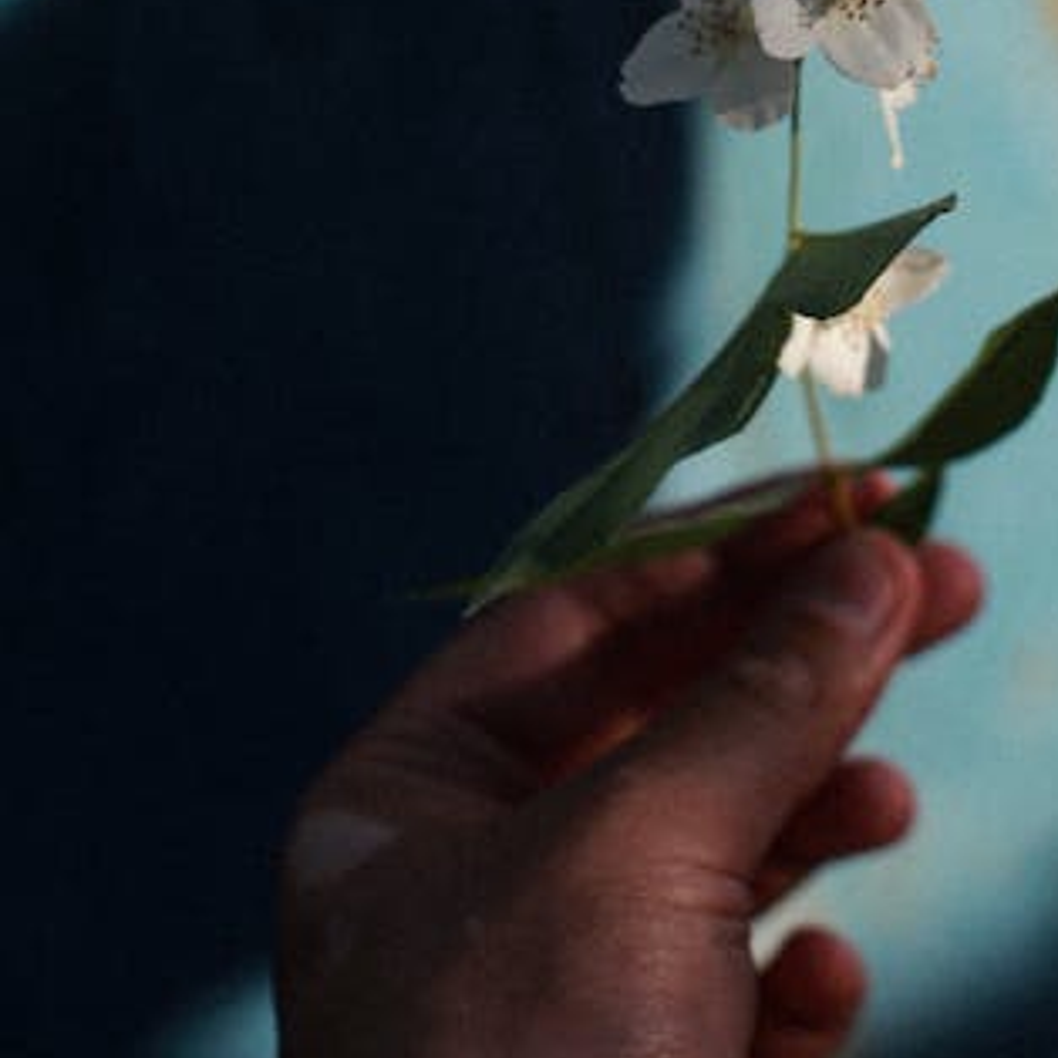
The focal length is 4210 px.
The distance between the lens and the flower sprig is 80.8 cm.
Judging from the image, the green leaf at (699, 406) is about 12.0 cm long.
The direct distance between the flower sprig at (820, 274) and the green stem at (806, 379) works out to 10.0 cm.
